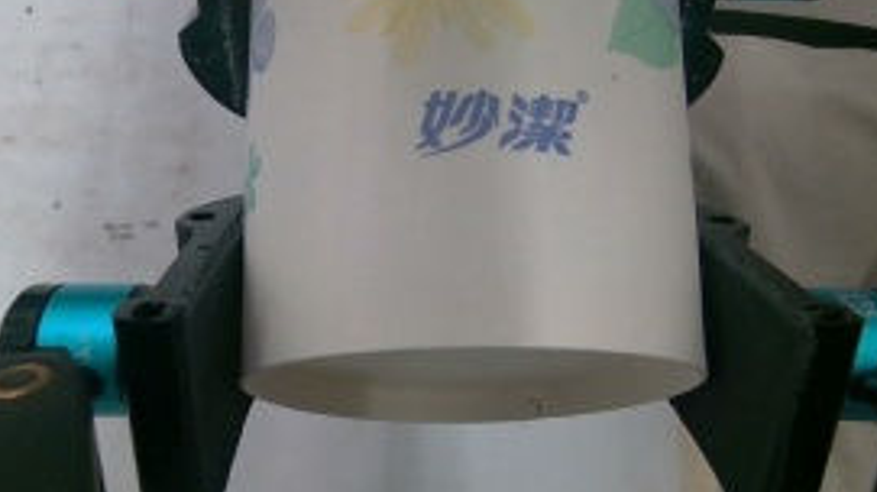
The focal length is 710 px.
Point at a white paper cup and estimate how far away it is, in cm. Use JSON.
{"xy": [470, 231], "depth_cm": 6.4}
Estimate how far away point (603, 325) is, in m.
0.067
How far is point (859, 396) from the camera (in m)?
0.075
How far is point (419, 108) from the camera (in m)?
0.068
